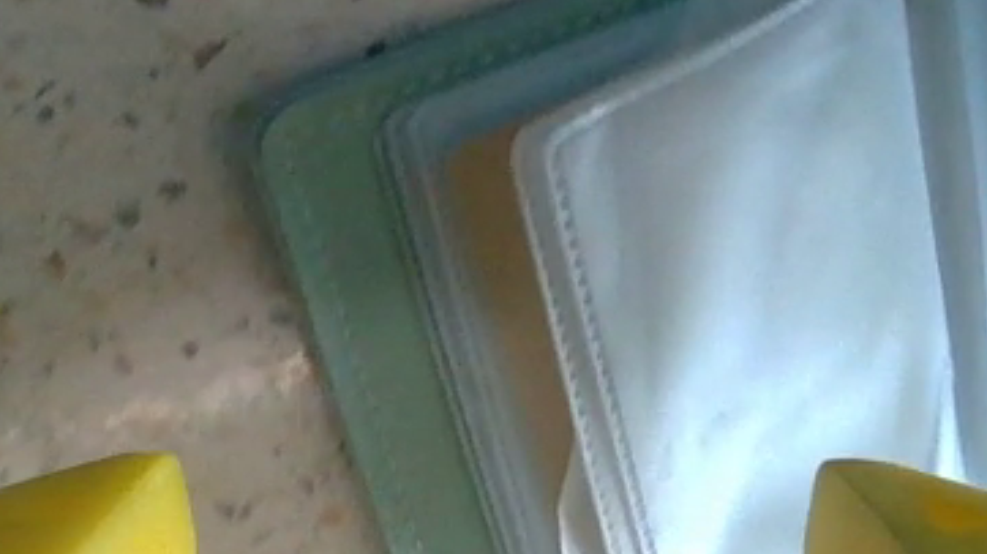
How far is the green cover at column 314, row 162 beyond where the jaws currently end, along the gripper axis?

1.3 inches

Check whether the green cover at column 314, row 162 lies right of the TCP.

no

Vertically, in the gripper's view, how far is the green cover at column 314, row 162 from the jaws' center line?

0.7 inches up

